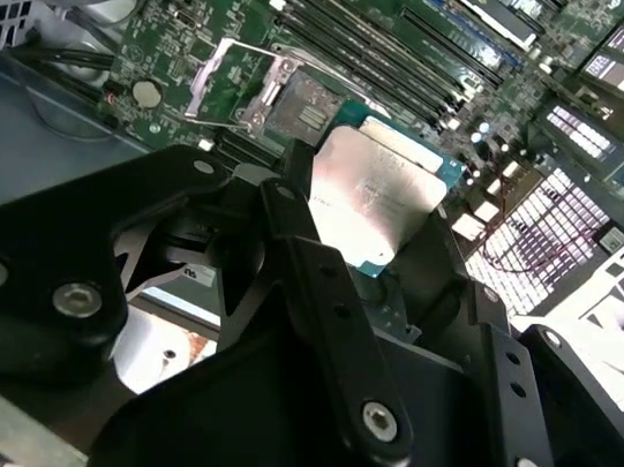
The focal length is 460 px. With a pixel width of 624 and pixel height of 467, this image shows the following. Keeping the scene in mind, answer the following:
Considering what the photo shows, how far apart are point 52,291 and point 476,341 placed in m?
0.080

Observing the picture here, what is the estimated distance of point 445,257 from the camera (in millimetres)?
133

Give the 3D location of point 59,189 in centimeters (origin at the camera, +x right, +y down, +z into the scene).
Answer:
(-4.4, -0.8, 8.1)

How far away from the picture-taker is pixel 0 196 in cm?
24.8

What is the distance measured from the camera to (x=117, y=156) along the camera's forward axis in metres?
0.342

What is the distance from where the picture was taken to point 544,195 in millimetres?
322

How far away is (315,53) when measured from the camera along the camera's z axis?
12.75 inches

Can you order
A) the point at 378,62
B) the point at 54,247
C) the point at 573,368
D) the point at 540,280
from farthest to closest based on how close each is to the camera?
the point at 378,62, the point at 540,280, the point at 573,368, the point at 54,247

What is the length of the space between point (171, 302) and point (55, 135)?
0.157 meters

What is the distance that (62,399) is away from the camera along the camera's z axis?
2.41 inches

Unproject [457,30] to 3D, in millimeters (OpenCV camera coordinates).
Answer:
(101, -142, 311)

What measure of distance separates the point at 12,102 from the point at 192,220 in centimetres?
29.6

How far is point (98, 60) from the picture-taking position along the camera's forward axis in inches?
13.64

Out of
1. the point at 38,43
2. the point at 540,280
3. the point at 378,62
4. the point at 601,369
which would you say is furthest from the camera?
the point at 601,369

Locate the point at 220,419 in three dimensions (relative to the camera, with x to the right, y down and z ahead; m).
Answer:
(-0.012, 0.025, 0.062)

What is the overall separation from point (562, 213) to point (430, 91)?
127mm

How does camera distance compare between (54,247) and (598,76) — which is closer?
(54,247)

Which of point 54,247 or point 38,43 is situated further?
point 38,43

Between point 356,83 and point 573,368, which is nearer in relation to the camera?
point 573,368

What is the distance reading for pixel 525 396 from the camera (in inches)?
3.26

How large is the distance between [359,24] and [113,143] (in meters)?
0.201

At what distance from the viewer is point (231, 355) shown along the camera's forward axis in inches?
2.82

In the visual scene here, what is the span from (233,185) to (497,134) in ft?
0.968
